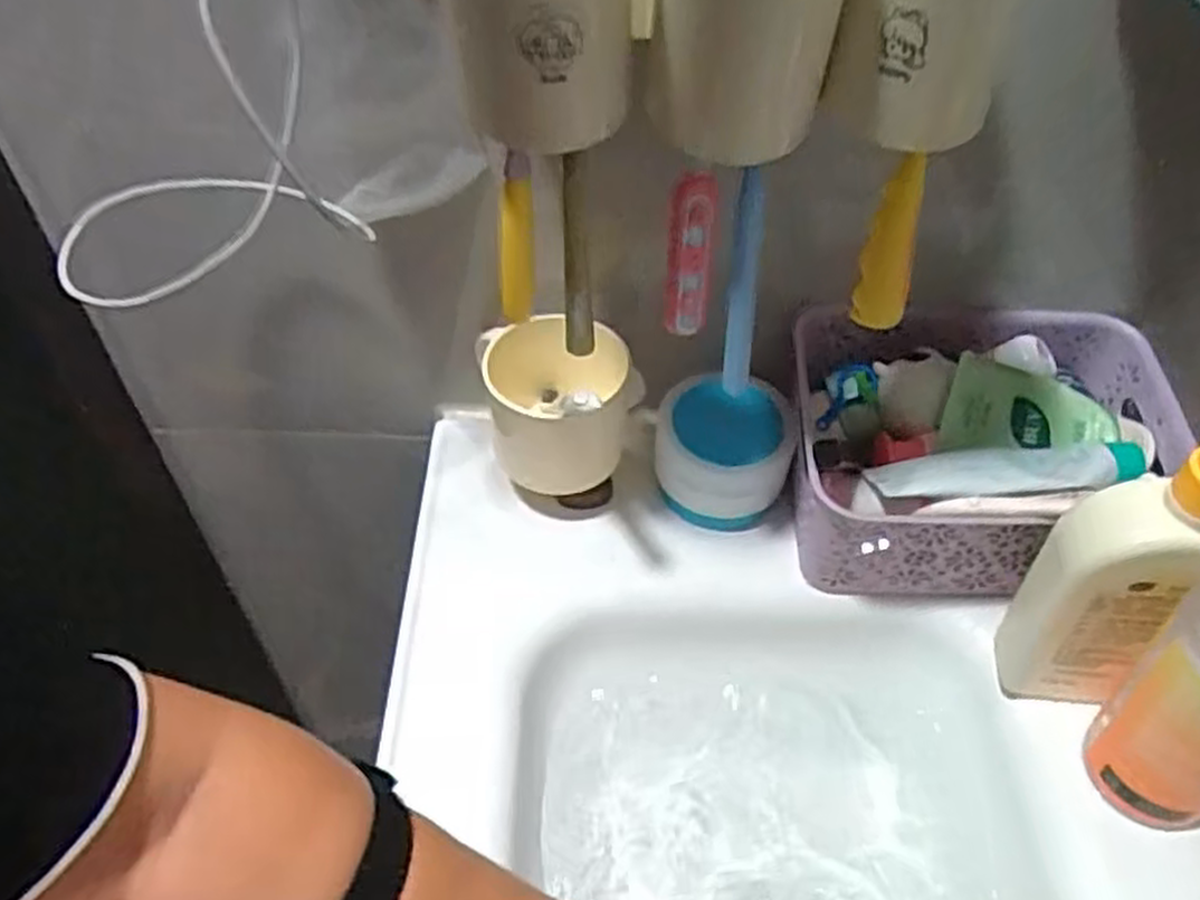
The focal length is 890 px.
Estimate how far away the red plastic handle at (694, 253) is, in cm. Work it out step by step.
Endpoints: (697, 170), (685, 336)
Physical size ~ 7.3 cm
Size in pixels = sqrt((697 - 685)**2 + (336 - 170)**2) = 166 px
Depth = focal length * physical size / size in pixels = 890 * 7.3 / 166 = 39.1 cm
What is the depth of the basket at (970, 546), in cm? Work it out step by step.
Endpoints: (801, 446), (1195, 446)
Physical size ~ 25.3 cm
Size in pixels = 1195 - 801 = 394 px
Depth = focal length * physical size / size in pixels = 890 * 25.3 / 394 = 57.1 cm
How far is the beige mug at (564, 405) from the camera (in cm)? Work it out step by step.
Endpoints: (555, 314), (555, 497)
Physical size ~ 11.3 cm
Size in pixels = 497 - 314 = 183 px
Depth = focal length * physical size / size in pixels = 890 * 11.3 / 183 = 55.0 cm
